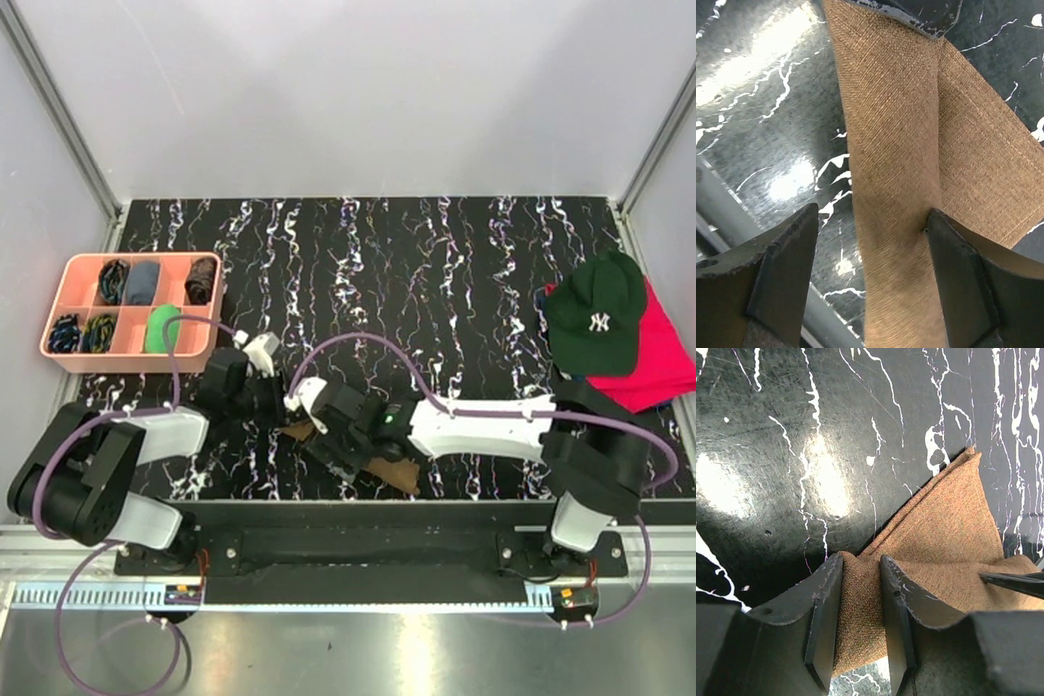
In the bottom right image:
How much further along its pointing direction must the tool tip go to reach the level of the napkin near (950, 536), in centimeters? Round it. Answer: 5 cm
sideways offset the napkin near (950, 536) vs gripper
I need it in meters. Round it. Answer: 0.07 m to the right
